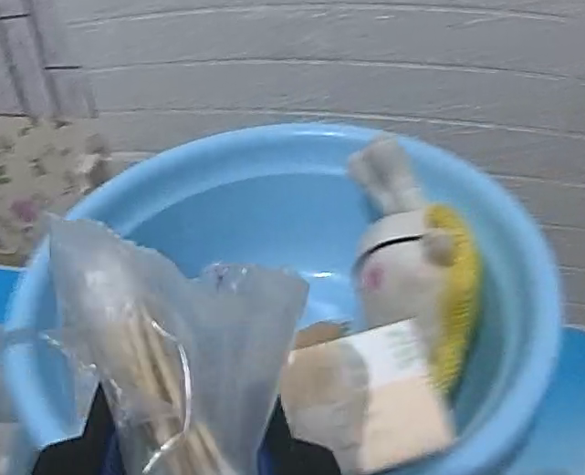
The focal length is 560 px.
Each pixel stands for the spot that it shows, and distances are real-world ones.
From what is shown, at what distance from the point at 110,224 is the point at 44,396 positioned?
125 mm

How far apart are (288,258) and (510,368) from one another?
175mm

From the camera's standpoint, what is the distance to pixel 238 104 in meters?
0.758

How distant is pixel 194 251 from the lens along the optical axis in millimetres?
340

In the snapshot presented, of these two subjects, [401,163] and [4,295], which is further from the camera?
[4,295]

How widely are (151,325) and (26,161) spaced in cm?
95.3

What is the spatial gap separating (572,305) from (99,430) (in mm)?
894

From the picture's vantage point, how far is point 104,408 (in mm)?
103

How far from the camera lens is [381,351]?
0.170m

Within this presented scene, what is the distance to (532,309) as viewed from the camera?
0.746ft

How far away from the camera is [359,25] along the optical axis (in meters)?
0.642

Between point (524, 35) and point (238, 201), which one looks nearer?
point (238, 201)

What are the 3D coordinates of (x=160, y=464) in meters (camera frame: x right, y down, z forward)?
(-0.026, 0.047, 0.106)

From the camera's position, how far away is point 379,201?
30.0 cm

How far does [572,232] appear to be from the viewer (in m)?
0.748

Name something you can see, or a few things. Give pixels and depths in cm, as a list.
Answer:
- tan box (393,392): 16.3 cm

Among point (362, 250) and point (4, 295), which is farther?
point (4, 295)

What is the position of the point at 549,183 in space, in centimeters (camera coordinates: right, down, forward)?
(35.4, -7.3, 70.8)
